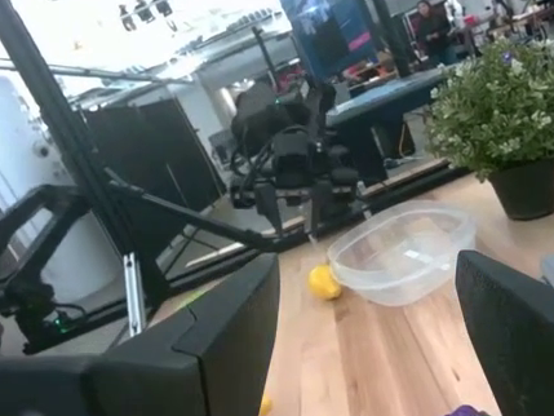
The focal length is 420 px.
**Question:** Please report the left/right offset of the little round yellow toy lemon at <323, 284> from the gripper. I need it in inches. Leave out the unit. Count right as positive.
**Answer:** -0.8

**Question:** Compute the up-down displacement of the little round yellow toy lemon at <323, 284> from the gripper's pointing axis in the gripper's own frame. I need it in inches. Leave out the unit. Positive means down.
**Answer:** +9.2

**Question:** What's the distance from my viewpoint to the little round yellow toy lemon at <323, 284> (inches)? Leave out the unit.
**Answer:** 20.6

